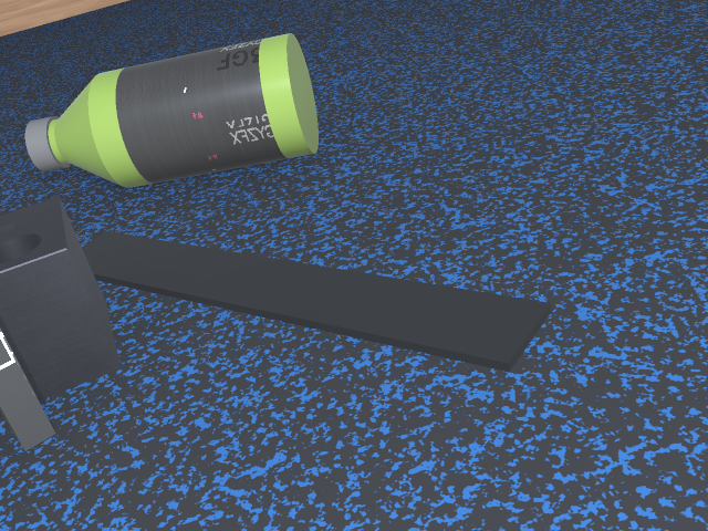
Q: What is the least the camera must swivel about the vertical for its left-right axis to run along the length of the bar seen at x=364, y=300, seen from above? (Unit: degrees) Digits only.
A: 34
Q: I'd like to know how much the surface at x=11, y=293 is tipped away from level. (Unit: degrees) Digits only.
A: 90
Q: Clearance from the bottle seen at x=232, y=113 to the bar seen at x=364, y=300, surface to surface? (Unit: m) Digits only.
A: 0.043
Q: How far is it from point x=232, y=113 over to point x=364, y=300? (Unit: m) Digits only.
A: 0.161
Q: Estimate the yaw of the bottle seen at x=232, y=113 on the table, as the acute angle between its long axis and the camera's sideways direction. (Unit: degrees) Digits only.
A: 3
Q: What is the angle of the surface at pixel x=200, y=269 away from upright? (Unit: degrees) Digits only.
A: 90
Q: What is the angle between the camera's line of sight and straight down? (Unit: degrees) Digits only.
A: 61
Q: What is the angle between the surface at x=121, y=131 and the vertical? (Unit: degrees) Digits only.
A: 15
